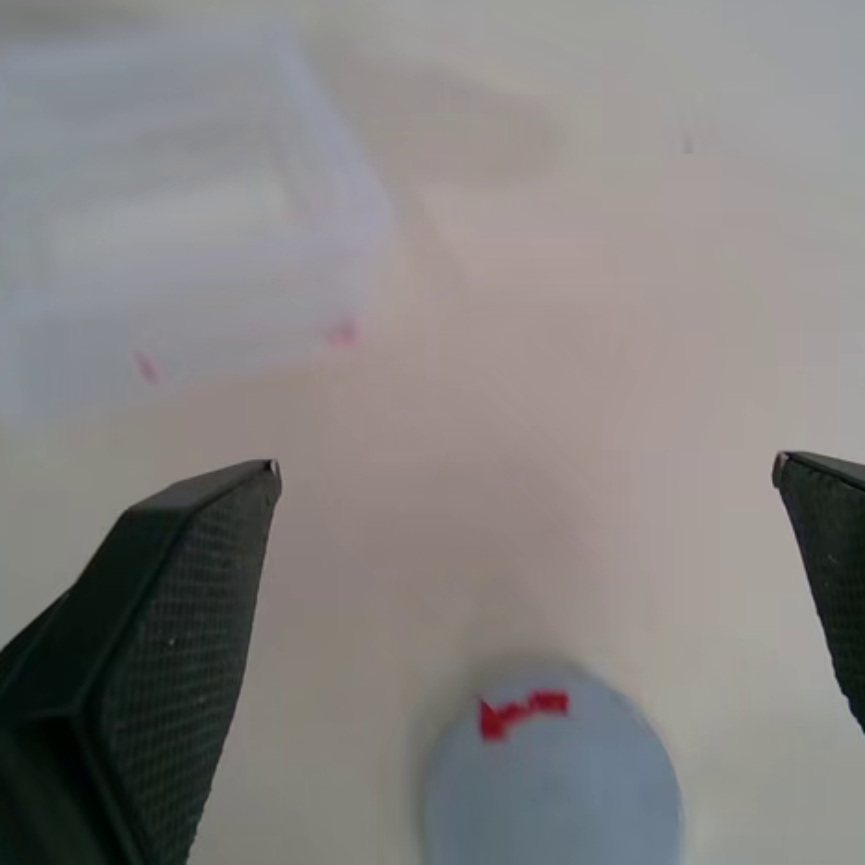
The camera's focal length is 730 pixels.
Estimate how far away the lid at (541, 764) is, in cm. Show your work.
Real span ≈ 4.8 cm
Opposite edges: (425, 764), (671, 764)
Apparent span = 671 − 425 = 246 px
Distance from the camera = focal length × real span ÷ apparent span = 730 × 4.8 ÷ 246 = 14.2 cm
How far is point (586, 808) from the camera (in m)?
0.135
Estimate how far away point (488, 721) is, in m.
0.146
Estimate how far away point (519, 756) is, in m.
0.142
